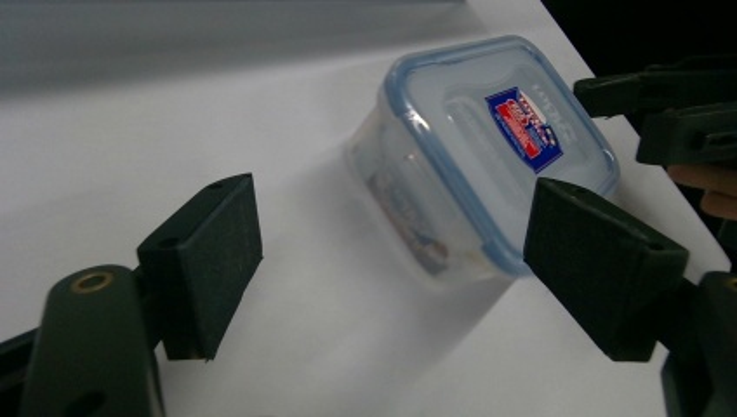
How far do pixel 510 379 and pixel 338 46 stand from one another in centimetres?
18.6

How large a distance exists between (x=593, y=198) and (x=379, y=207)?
0.096 meters

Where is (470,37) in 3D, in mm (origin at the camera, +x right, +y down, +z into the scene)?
(77, -130, 285)

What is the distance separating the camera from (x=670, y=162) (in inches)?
6.62

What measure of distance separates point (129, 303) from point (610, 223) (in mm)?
92

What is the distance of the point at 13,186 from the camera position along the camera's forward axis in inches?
4.21

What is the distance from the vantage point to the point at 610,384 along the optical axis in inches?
7.89

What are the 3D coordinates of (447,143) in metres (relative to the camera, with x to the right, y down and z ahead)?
(0.028, -0.023, 0.133)

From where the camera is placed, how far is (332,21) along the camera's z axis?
210 mm

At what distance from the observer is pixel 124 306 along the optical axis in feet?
0.200

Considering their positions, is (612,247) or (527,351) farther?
(527,351)

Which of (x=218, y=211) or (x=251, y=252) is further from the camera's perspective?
(x=251, y=252)

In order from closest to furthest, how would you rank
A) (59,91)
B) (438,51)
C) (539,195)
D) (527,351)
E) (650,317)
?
1. (650,317)
2. (539,195)
3. (59,91)
4. (438,51)
5. (527,351)

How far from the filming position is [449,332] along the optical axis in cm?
16.2

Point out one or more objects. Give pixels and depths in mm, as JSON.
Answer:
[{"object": "red-blue label", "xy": [525, 129], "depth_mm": 160}]

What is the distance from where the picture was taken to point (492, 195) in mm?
133

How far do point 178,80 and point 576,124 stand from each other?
0.182 meters

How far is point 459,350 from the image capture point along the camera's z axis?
161mm
